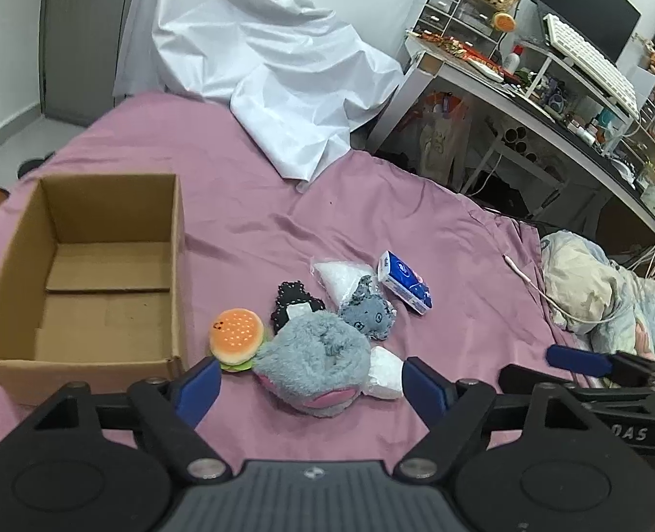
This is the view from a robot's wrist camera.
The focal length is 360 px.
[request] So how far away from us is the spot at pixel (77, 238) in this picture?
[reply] 331 millimeters
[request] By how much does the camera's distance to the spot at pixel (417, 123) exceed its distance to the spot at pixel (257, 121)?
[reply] 383 millimeters
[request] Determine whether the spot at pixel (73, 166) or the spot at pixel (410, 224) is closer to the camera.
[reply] The spot at pixel (73, 166)
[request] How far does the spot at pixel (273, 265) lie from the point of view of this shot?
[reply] 409 millimeters
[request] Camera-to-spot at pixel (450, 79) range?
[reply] 579 millimeters
